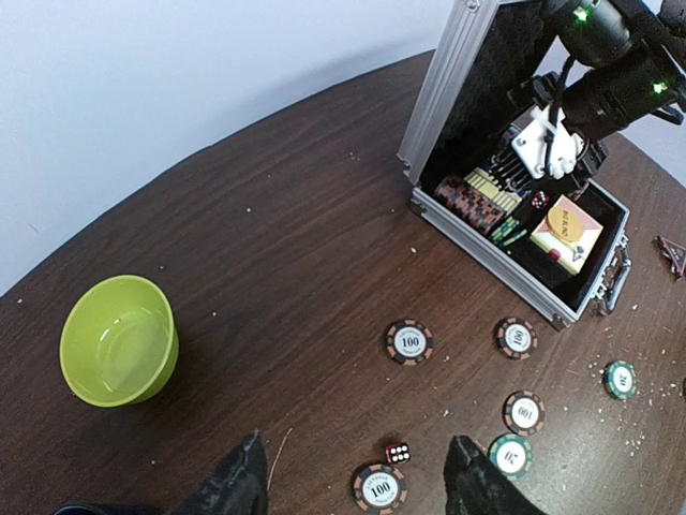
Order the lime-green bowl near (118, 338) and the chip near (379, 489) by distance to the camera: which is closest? The chip
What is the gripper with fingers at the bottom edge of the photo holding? Nothing
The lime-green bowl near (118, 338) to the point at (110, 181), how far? About 21 centimeters
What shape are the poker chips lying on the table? Round, flat discs
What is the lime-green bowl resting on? The lime-green bowl is on a dark brown wooden table.
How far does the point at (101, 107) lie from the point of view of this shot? About 30 centimeters
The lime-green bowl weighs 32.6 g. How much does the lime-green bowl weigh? The lime-green bowl weighs 32.6 g.
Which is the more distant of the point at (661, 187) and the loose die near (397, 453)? The point at (661, 187)
